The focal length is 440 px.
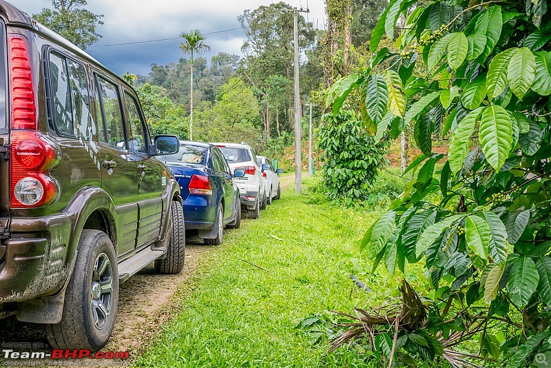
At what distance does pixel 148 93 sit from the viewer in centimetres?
4006

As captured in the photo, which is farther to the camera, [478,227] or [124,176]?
[124,176]

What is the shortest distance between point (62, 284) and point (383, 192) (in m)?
12.4

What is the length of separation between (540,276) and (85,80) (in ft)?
10.5

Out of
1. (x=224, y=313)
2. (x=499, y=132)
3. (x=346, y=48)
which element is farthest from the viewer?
(x=346, y=48)

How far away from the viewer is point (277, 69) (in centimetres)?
5238

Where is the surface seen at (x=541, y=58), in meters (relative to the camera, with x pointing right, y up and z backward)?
(0.84, 0.40, -1.40)

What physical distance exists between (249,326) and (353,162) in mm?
10314

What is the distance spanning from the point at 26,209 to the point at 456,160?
219 cm

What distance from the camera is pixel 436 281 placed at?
2148 millimetres

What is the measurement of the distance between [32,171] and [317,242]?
5.92 metres

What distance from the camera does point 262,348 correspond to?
3.38 m

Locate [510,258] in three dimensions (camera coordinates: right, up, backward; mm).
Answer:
(867, -276, -1627)

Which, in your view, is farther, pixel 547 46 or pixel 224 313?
pixel 224 313

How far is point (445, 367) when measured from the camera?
318cm

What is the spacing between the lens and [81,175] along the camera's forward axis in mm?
2885

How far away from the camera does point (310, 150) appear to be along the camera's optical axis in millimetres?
39000

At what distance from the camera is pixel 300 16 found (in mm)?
22266

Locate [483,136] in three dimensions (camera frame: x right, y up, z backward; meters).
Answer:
(0.60, 0.14, -1.28)

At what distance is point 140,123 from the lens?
496 cm

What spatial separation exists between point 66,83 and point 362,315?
10.0 ft

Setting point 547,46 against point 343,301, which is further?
point 343,301

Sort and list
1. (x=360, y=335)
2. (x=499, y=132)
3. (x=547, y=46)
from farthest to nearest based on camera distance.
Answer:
(x=360, y=335), (x=547, y=46), (x=499, y=132)
